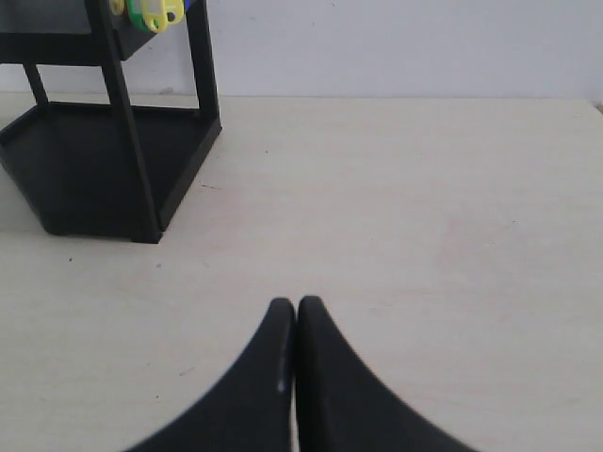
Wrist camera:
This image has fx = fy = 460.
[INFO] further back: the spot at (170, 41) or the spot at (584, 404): The spot at (170, 41)
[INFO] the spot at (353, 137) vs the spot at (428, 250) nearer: The spot at (428, 250)
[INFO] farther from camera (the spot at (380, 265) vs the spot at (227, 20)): The spot at (227, 20)
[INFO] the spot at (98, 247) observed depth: 16.2 in
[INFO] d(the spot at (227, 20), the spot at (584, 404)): 22.4 in
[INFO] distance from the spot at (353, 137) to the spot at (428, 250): 8.6 in
